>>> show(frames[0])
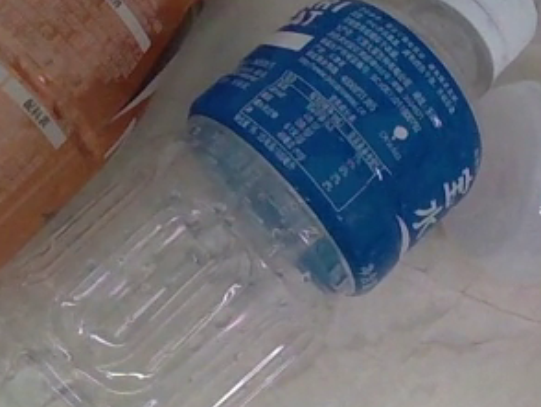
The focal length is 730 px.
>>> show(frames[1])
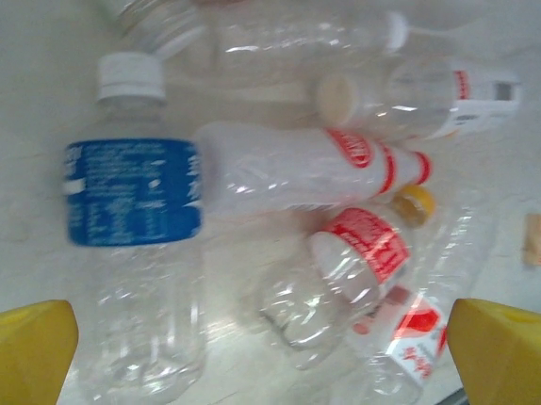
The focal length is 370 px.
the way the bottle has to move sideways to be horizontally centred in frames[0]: right.
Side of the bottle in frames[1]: right.
